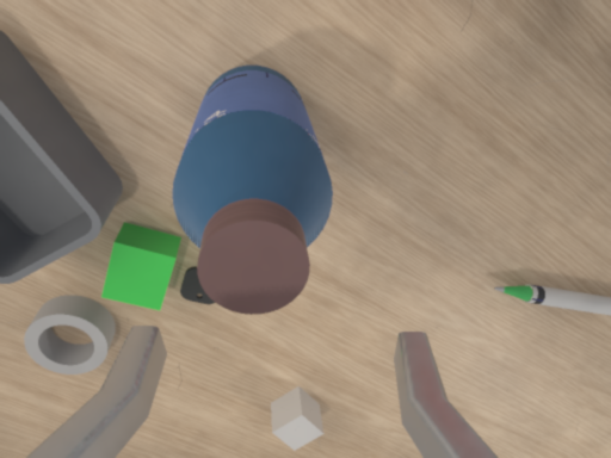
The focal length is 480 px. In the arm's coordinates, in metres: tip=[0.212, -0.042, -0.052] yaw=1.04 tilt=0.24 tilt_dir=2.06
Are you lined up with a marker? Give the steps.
Marker: pixel (560, 298)
Where the gripper would land: (273, 271)
Gap right in the image: about 0.192 m
Gap up in the image: about -0.109 m
Image right, in the arm's axes = (cos(yaw), sin(yaw)) = (cos(1.04), sin(1.04)) = (0.506, 0.862)
Image up, in the arm's axes = (-sin(yaw), cos(yaw)) = (-0.862, 0.506)
Move = gap right * image right + gap up * image up = 0.192 * (0.506, 0.862) + (-0.109) * (-0.862, 0.506) = (0.191, 0.110) m
New position = tip + move = (0.212, -0.042) + (0.191, 0.110) = (0.403, 0.068) m
Length of the move = sqrt(0.191^2 + 0.110^2) = 0.220 m
Lined up (within 0.02 m)? 0.220 >= 0.02, so no
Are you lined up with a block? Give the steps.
Block: pixel (141, 266)
Where the gripper would land: (273, 271)
Gap right in the image: about -0.070 m
Gap up in the image: about -0.060 m
Image right, in the arm's axes = (cos(yaw), sin(yaw)) = (cos(1.04), sin(1.04)) = (0.506, 0.862)
Image up, in the arm's axes = (-sin(yaw), cos(yaw)) = (-0.862, 0.506)
Move = gap right * image right + gap up * image up = -0.070 * (0.506, 0.862) + (-0.060) * (-0.862, 0.506) = (0.016, -0.091) m
New position = tip + move = (0.212, -0.042) + (0.016, -0.091) = (0.228, -0.133) m
Length of the move = sqrt(0.016^2 + (-0.091)^2) = 0.092 m
Lined up (within 0.02 m)? 0.092 >= 0.02, so no
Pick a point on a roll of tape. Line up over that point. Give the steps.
Roll of tape: pixel (65, 351)
Where the gripper would land: (273, 271)
Gap right in the image: about -0.132 m
Gap up in the image: about -0.130 m
Image right, in the arm's axes = (cos(yaw), sin(yaw)) = (cos(1.04), sin(1.04)) = (0.506, 0.862)
Image up, in the arm's axes = (-sin(yaw), cos(yaw)) = (-0.862, 0.506)
Move = gap right * image right + gap up * image up = -0.132 * (0.506, 0.862) + (-0.130) * (-0.862, 0.506) = (0.045, -0.180) m
New position = tip + move = (0.212, -0.042) + (0.045, -0.180) = (0.257, -0.222) m
Length of the move = sqrt(0.045^2 + (-0.180)^2) = 0.186 m
Lined up to begin with (within 0.02 m)? 0.186 >= 0.02, so no
